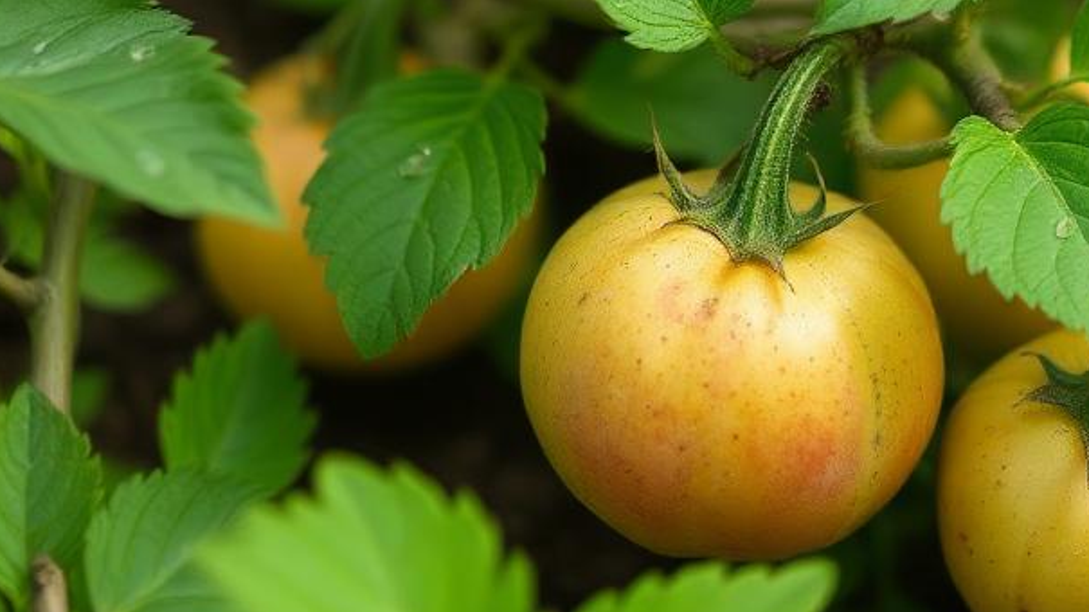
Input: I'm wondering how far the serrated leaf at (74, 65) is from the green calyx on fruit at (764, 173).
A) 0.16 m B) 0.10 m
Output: B
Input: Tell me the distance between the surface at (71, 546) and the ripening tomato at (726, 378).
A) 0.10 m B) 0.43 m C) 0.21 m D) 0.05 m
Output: A
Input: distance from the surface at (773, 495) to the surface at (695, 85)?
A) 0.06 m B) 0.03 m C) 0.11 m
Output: C
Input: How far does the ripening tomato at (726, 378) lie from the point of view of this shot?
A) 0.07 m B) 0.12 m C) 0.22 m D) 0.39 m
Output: D
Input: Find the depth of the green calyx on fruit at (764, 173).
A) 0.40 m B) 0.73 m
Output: A
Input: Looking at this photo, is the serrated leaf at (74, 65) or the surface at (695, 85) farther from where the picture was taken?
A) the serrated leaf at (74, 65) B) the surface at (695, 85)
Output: B
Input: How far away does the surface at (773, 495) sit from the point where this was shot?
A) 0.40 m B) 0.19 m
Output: A
